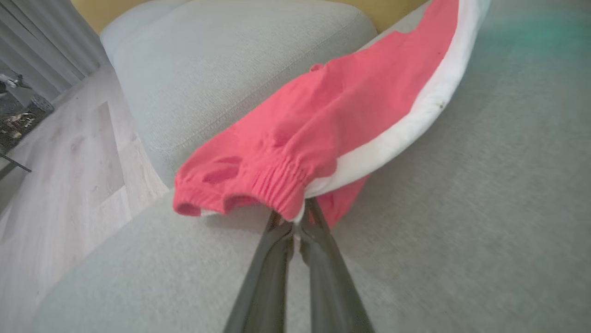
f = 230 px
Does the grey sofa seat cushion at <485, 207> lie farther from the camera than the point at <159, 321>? No.
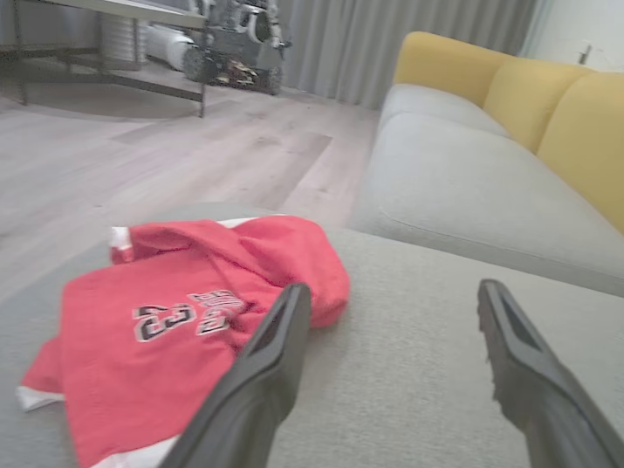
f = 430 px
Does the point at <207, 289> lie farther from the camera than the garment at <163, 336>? Yes.
